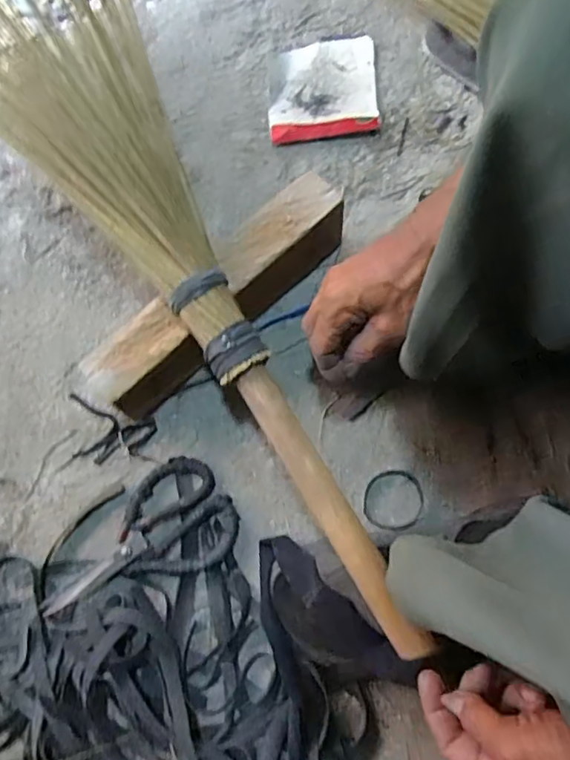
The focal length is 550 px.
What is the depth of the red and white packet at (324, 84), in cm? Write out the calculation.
Endpoints: (269, 96), (376, 80)
True size ≈ 13.1 cm
Size in pixels = √((376 - 269)² + (96 - 80)²) = 108 px
Distance from the camera = focal length · true size / size in pixels = 550 · 13.1 / 108 = 66.7 cm
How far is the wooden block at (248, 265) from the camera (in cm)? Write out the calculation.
Endpoints: (100, 401), (342, 189)
True size ≈ 32.7 cm
Size in pixels = √((342 - 100)² + (401 - 189)²) = 322 px
Distance from the camera = focal length · true size / size in pixels = 550 · 32.7 / 322 = 55.9 cm
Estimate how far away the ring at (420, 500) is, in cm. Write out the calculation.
Endpoints: (394, 469), (394, 532)
True size ≈ 6.2 cm
Size in pixels = 532 - 469 = 63 px
Distance from the camera = focal length · true size / size in pixels = 550 · 6.2 / 63 = 54.1 cm
